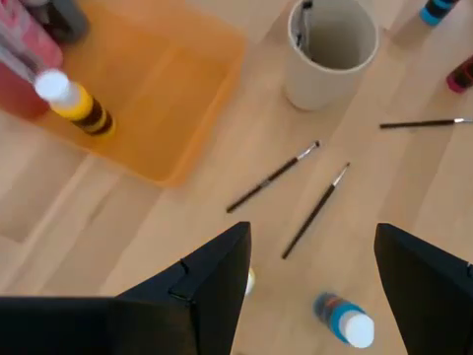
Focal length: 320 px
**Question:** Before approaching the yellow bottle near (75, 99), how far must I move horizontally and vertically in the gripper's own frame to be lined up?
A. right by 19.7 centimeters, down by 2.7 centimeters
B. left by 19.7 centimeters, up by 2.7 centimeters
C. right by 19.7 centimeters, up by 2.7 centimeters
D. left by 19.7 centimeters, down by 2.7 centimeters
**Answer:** B

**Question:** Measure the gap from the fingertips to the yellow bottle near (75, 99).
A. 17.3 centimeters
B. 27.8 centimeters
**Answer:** B

